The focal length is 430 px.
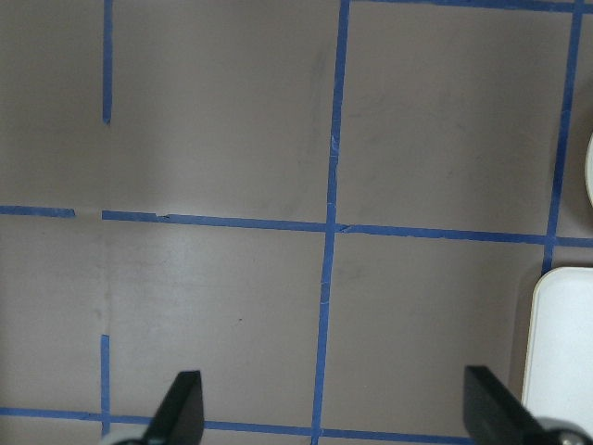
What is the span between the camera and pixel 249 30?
1.453 feet

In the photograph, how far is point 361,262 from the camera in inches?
18.61

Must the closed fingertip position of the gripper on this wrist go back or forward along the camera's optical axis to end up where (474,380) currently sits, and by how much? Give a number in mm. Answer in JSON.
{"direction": "back", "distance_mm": 25}

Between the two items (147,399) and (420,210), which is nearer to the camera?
(420,210)

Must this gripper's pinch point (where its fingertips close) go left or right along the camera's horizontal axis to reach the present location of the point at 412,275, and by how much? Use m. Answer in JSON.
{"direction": "right", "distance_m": 0.114}

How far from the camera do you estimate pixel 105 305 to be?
0.485m

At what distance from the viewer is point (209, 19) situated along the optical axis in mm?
442

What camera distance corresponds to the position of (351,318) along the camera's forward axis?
0.481 meters

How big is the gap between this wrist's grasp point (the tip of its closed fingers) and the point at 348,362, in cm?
34.6

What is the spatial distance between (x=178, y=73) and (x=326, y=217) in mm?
217

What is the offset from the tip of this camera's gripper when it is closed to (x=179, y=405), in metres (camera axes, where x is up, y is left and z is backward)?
(0.006, 0.046, 0.038)

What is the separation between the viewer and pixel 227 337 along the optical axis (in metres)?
0.487

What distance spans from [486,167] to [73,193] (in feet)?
1.460

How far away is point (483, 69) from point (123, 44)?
0.373m

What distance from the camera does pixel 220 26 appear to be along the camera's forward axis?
17.44 inches

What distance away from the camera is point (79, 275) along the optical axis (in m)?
0.481

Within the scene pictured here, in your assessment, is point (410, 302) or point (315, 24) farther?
point (410, 302)

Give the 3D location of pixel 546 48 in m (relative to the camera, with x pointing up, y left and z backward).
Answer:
(0.178, -0.254, -0.439)

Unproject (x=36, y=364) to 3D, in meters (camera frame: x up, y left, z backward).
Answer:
(-0.165, 0.303, -0.497)

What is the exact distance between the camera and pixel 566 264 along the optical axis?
468mm

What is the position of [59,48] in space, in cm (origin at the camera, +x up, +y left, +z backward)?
(18.2, 25.0, -44.9)

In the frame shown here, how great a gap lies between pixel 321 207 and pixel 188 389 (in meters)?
0.346

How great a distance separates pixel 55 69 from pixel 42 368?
33.7 cm

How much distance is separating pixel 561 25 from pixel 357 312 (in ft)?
1.200

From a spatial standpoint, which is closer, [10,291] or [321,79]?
[321,79]
